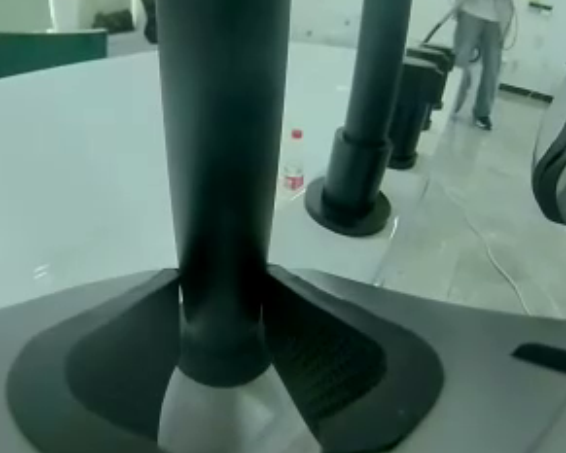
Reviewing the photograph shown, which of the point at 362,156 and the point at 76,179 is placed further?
the point at 76,179

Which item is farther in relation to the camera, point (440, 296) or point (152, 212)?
point (440, 296)

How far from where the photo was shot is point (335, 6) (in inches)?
133.38

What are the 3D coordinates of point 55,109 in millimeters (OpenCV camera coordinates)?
(-496, -223, 482)

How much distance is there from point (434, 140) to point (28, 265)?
2.554 ft

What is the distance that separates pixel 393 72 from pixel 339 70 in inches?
32.87

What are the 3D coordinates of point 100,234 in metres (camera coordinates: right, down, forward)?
(-0.436, 0.045, 0.649)

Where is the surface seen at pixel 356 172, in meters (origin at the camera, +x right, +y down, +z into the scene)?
(0.046, -0.032, 0.182)

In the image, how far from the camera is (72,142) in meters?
0.541

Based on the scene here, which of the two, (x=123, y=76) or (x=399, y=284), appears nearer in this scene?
(x=123, y=76)

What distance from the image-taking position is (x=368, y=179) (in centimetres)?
18.3

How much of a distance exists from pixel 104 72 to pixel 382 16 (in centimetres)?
68.3

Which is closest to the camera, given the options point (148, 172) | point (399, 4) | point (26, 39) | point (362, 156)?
point (399, 4)

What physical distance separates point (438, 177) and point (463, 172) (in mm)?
219

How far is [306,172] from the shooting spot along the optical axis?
941 mm

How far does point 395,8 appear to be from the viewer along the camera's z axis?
0.124 meters

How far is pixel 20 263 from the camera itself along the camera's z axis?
51.5 cm

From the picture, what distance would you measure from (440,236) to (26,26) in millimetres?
3711

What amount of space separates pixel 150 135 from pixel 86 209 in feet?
0.846

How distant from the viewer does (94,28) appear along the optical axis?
2.239 metres

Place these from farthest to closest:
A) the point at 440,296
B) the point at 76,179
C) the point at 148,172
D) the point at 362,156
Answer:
1. the point at 440,296
2. the point at 148,172
3. the point at 76,179
4. the point at 362,156

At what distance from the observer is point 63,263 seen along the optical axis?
0.581m

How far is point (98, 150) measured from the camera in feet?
1.963
